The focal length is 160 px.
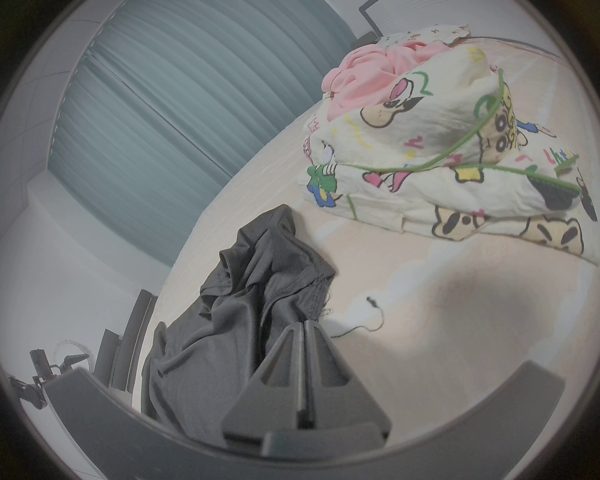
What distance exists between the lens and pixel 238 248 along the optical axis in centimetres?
15.8

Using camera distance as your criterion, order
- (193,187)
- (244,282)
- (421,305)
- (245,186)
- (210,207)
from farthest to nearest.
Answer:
(193,187) → (210,207) → (245,186) → (244,282) → (421,305)

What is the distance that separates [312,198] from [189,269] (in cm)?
43.2

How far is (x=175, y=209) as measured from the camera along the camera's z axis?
1.462 metres

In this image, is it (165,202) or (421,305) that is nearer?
(421,305)

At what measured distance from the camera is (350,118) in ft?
0.318

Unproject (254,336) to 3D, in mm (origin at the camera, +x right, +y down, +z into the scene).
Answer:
(-32, 68, 103)

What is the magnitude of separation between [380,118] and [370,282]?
0.100 m

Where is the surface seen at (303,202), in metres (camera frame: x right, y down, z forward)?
(0.005, -0.045, 0.191)

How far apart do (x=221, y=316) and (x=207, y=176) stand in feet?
5.236

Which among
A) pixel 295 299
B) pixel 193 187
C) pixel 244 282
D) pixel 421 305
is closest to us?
pixel 421 305

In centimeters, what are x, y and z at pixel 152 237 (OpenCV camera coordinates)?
(-183.7, -3.3, 159.6)

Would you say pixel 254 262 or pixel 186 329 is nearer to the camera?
pixel 254 262

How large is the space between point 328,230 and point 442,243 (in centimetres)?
8.6

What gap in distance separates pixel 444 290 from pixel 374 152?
0.291 ft

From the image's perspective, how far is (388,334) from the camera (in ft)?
0.223

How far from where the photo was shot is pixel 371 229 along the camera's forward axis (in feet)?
0.358

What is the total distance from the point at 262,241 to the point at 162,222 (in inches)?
81.09

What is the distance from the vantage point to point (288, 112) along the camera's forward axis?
3.715 feet

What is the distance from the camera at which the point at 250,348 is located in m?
0.099

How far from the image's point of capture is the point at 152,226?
1.507 metres

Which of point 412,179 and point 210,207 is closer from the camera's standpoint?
point 412,179

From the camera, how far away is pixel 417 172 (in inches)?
2.87
